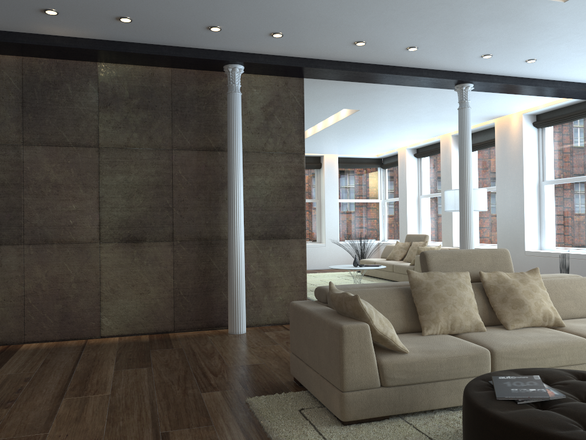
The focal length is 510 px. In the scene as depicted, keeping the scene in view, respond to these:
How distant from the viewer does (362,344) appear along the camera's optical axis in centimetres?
287

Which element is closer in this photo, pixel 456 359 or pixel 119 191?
pixel 456 359

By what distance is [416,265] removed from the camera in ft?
30.1

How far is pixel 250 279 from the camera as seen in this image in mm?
5807

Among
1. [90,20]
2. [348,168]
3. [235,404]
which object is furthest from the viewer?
[348,168]

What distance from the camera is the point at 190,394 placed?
11.5ft

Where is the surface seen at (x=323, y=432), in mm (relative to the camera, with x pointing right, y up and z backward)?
(167, -1160, -2770)

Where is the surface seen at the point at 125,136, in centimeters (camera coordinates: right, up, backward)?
(-179, 90, -543)

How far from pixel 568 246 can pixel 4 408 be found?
26.3ft

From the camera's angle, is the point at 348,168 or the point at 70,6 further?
the point at 348,168

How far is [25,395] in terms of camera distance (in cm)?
352

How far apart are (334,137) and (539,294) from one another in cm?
730

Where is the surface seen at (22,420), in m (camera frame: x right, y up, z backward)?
(-1.63, -1.21, -3.05)

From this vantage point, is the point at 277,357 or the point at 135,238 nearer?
the point at 277,357

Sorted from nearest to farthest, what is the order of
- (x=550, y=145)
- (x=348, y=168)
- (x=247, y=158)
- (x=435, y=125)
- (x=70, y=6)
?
(x=70, y=6) → (x=247, y=158) → (x=550, y=145) → (x=435, y=125) → (x=348, y=168)

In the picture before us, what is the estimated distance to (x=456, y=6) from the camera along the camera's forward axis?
4.31 meters

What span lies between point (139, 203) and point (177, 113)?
1.07 meters

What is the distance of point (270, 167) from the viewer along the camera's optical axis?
590 centimetres

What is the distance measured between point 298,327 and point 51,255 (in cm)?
302

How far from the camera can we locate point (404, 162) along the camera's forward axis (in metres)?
12.4

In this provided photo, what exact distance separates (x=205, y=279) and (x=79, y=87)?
95.1 inches

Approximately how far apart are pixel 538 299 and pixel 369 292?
1.26 metres

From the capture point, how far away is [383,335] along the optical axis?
295 centimetres
